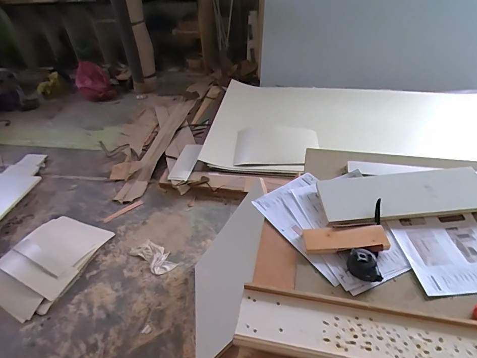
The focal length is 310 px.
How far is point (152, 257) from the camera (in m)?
1.677
